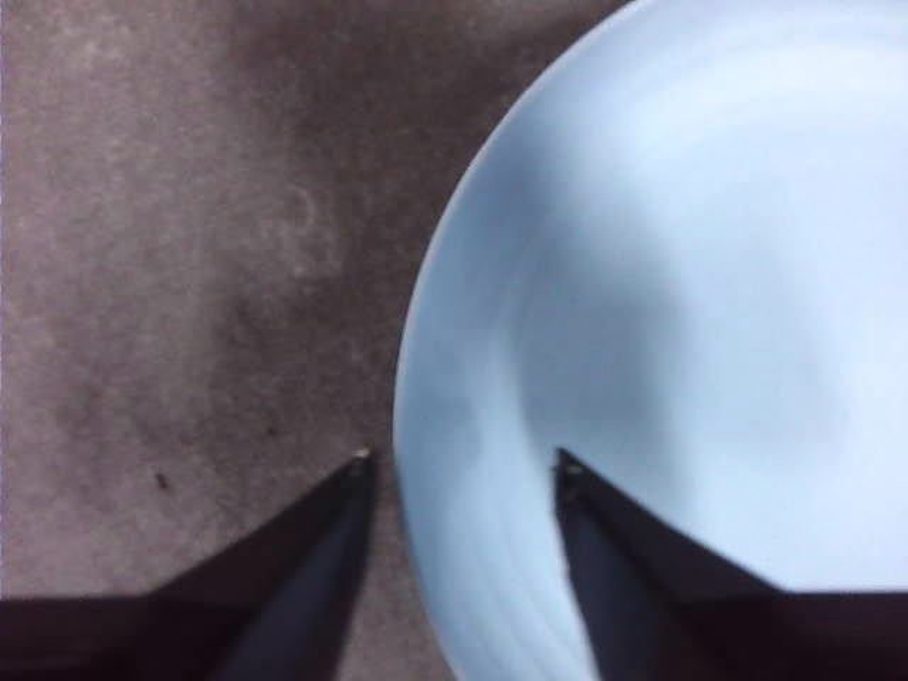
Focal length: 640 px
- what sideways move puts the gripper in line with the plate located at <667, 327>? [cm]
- 5.0 centimetres right
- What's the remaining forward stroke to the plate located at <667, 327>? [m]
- about 0.034 metres
